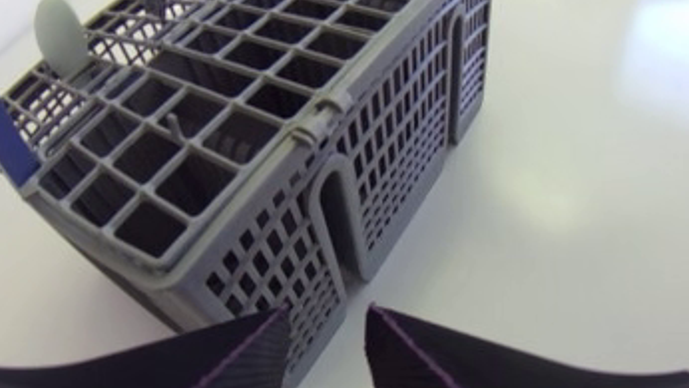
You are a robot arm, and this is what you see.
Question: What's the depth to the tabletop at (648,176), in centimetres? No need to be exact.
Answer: 23

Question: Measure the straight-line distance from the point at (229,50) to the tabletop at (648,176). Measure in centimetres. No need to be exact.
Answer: 24

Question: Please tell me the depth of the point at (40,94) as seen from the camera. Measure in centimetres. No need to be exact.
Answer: 15

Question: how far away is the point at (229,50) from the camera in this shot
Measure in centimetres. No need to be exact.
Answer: 14

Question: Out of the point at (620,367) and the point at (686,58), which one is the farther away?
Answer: point at (686,58)

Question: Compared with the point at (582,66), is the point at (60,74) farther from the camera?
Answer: No.

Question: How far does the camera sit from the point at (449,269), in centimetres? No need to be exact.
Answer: 21

